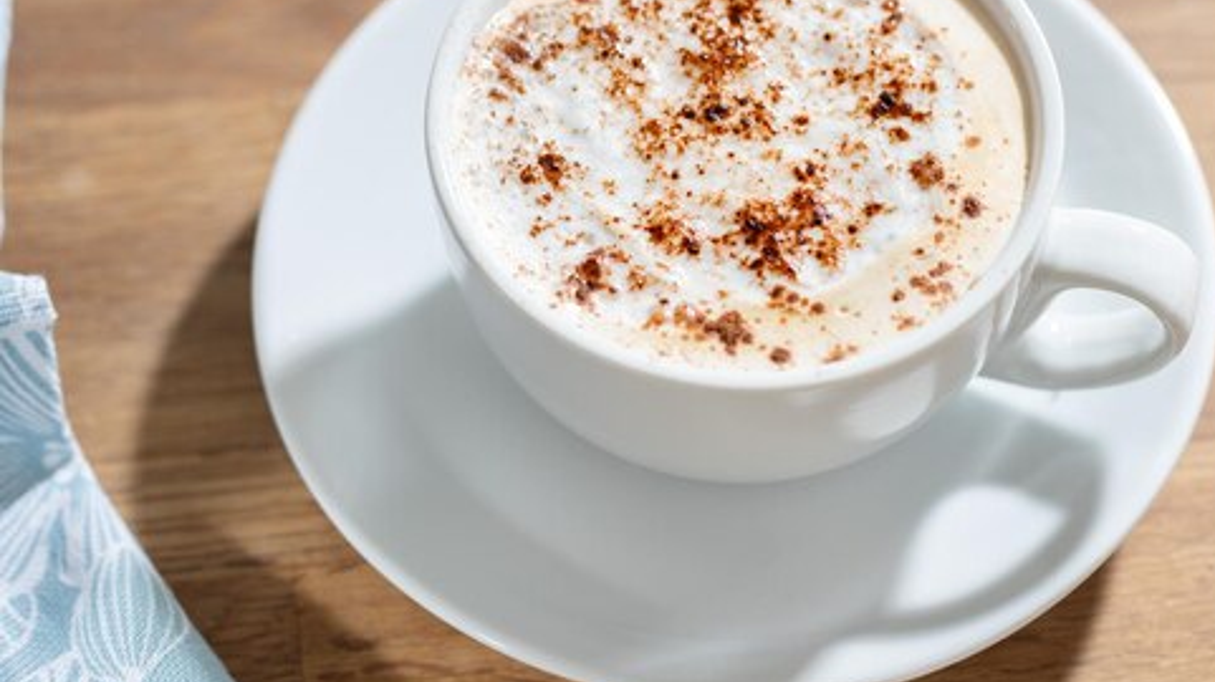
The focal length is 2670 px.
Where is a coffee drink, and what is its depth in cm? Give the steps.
Location: (741, 137)
Endpoints: (448, 132), (1024, 142)
Apparent size = √((1024 − 448)² + (142 − 132)²) = 576 px
Physical size ≈ 8.4 cm
Distance from the camera = focal length × physical size / apparent size = 2670 × 8.4 / 576 = 38.9 cm
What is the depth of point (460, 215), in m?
0.374
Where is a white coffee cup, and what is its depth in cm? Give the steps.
Location: (897, 364)
Endpoints: (428, 152), (1185, 334)
Apparent size = √((1185 − 428)² + (334 − 152)²) = 779 px
Physical size ≈ 11.1 cm
Distance from the camera = focal length × physical size / apparent size = 2670 × 11.1 / 779 = 38.0 cm
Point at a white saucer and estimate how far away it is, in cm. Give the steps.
Location: (647, 531)
Endpoints: (261, 357), (1163, 478)
Apparent size = √((1163 − 261)² + (478 − 357)²) = 910 px
Physical size ≈ 13.5 cm
Distance from the camera = focal length × physical size / apparent size = 2670 × 13.5 / 910 = 39.6 cm
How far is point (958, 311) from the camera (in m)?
0.368
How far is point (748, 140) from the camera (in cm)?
38.9
